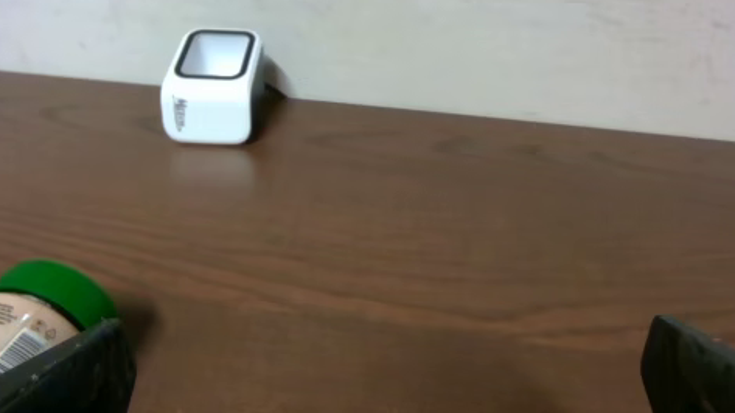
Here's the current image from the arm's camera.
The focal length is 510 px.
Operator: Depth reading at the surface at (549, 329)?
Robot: 32.0 cm
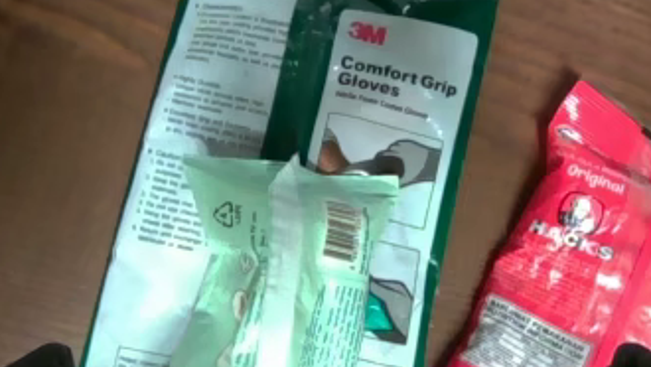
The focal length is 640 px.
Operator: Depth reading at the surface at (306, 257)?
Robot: 22.9 cm
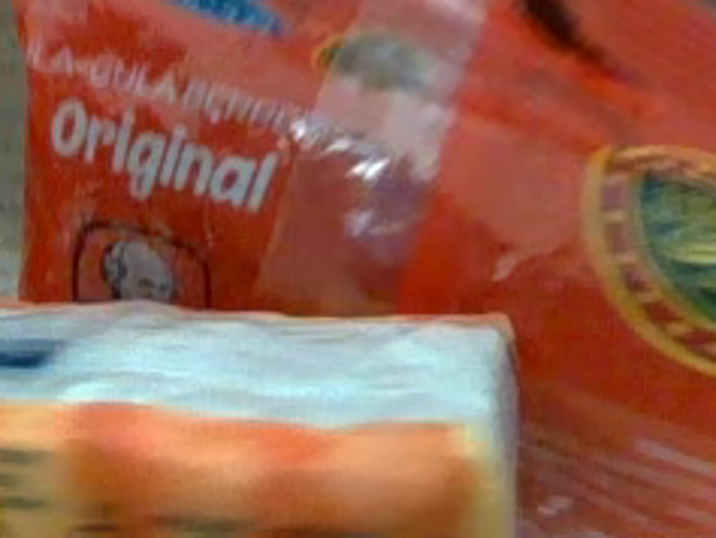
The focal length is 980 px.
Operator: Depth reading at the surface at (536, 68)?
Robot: 9.6 cm
